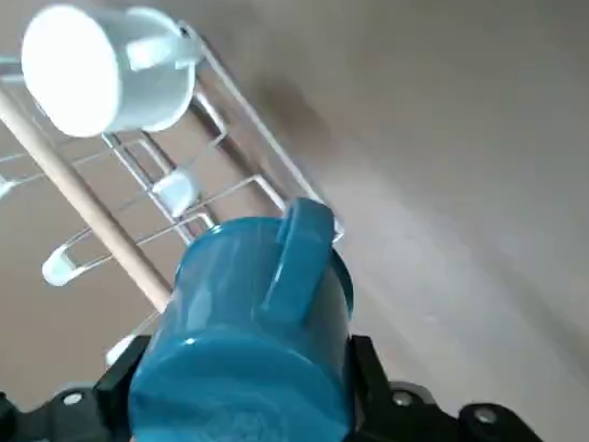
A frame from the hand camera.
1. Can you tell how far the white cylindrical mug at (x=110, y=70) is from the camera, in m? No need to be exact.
0.21
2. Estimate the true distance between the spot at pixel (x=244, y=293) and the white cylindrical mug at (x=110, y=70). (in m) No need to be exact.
0.15
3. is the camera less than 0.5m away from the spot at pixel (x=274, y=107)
yep
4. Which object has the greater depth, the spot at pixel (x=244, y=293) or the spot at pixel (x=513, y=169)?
spot at pixel (x=513, y=169)
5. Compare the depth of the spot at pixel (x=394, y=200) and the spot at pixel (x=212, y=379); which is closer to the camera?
spot at pixel (x=212, y=379)
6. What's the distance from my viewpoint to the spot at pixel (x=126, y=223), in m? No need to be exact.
0.42
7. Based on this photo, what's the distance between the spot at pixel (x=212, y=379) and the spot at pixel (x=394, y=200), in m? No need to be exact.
0.28
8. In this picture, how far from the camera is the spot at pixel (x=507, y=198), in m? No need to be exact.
0.35
